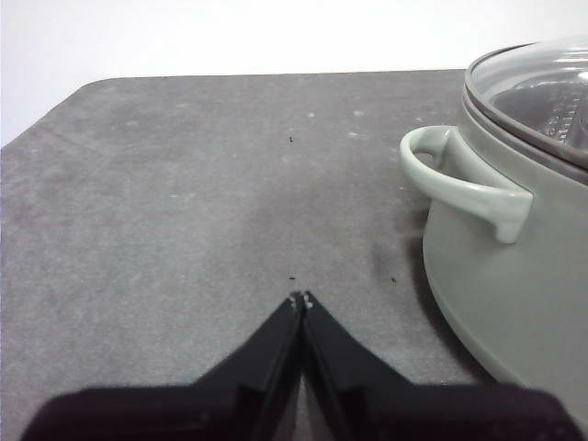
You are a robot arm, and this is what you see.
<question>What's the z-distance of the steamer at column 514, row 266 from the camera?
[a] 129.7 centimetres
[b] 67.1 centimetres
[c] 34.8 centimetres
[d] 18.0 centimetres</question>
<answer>[d] 18.0 centimetres</answer>
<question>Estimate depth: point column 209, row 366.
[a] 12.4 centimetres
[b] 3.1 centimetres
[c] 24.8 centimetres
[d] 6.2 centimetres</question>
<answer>[c] 24.8 centimetres</answer>
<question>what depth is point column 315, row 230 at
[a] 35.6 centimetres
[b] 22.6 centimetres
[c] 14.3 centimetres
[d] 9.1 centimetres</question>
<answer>[a] 35.6 centimetres</answer>
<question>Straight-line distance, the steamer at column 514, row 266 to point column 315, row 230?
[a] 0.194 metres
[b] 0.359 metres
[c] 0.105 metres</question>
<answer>[a] 0.194 metres</answer>
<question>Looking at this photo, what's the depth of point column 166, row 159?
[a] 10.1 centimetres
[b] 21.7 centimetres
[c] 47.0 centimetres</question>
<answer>[c] 47.0 centimetres</answer>
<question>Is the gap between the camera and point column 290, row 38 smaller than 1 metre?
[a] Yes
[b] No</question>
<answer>[a] Yes</answer>
